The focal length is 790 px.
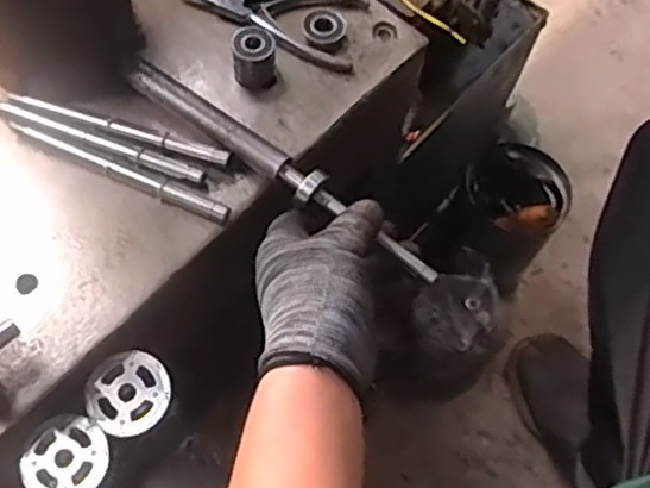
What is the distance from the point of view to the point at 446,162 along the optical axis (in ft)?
3.403

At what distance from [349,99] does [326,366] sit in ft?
0.776

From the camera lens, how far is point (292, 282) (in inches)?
17.45

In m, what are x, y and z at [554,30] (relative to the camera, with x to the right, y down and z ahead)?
(0.352, -0.328, 1.230)

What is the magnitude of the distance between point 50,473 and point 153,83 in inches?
10.55

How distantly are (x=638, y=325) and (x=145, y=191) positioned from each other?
35.2 centimetres

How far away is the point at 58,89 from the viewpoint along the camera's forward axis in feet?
1.744

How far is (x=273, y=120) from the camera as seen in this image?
1.849 ft

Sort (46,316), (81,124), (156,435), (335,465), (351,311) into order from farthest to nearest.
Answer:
(156,435) > (81,124) > (46,316) > (351,311) > (335,465)

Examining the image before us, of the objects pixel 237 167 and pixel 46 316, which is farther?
pixel 237 167

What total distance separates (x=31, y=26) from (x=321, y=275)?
246 mm

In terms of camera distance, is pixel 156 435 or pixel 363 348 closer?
pixel 363 348

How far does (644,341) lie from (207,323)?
379mm

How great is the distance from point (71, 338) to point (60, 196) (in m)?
0.101

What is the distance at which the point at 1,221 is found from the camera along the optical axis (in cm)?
50.6

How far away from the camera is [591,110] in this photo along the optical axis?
1.176m

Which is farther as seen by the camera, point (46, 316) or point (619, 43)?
point (619, 43)

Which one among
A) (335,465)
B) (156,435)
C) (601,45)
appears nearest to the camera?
(335,465)

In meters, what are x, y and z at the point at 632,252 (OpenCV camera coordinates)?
(0.213, 0.006, 0.556)

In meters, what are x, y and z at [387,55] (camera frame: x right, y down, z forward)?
(0.047, -0.142, 0.596)

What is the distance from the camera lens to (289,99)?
57.3cm

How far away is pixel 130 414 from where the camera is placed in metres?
0.480

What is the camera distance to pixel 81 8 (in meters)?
0.499
